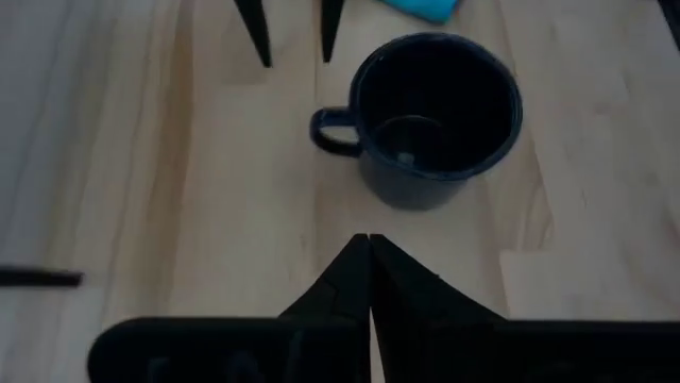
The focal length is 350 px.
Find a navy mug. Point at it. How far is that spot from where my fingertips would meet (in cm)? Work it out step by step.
Where the fingertips would meet: pixel (374, 255), depth ~ 11.0 cm
Navy mug: pixel (432, 112), depth ~ 27.3 cm
Forward = object depth - fingertip depth = 27.3 - 11.0 = 16.3 cm
Right of the fingertips ~ 6.2 cm
Down from the fingertips ~ -8.5 cm
Straight-line distance = sqrt(forward**2 + right**2 + down**2) = sqrt(16.3**2 + 6.2**2 + (-8.5)**2) = 19.4 cm
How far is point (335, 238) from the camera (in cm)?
26.9
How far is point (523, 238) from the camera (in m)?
0.264
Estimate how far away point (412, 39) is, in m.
0.218
